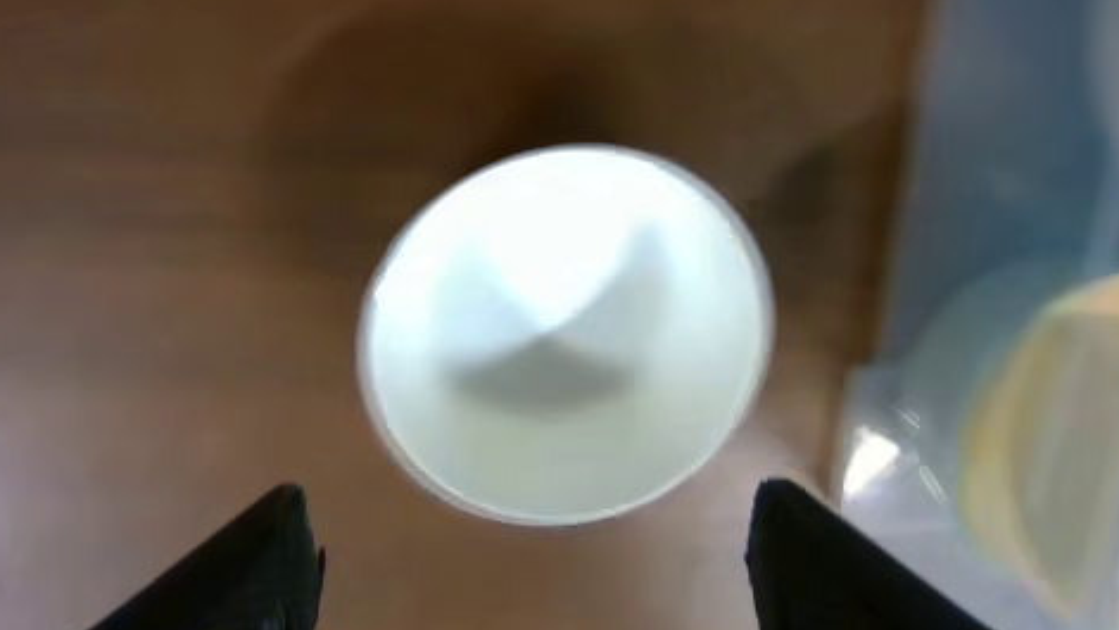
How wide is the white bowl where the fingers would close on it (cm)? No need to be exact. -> 12 cm, roughly.
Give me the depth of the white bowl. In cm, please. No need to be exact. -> It's roughly 27 cm from the lens.
